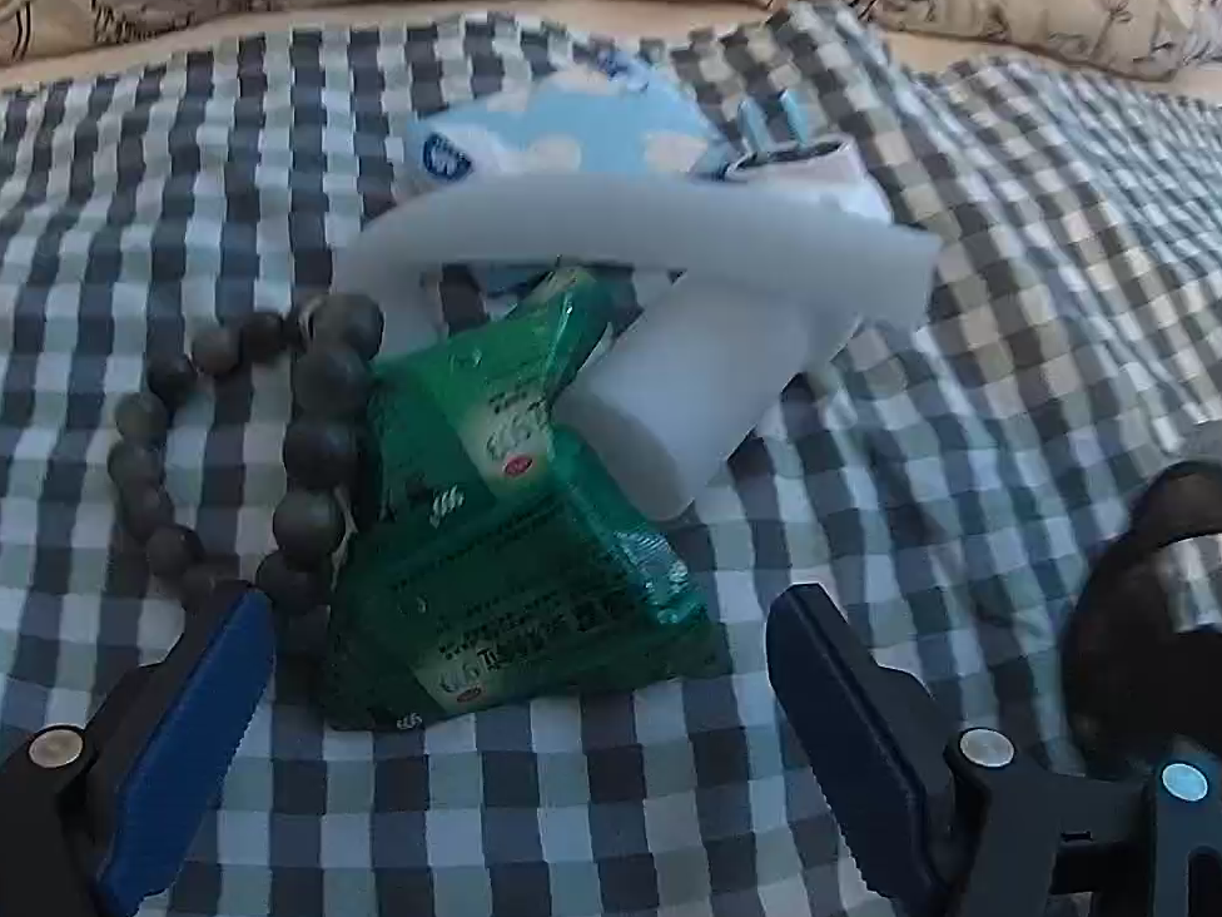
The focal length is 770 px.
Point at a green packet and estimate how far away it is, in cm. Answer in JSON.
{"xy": [501, 573], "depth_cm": 11.7}
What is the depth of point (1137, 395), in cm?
17.8
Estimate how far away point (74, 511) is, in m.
0.14
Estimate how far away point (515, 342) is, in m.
0.13
